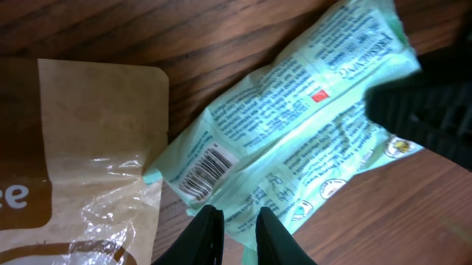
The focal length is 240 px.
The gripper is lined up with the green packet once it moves 2.0 centimetres right and 2.5 centimetres up.
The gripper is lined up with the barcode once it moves 0.9 centimetres left and 1.4 centimetres up.
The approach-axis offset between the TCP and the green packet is 1.9 centimetres.
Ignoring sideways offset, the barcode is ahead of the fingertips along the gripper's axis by 1.7 centimetres.
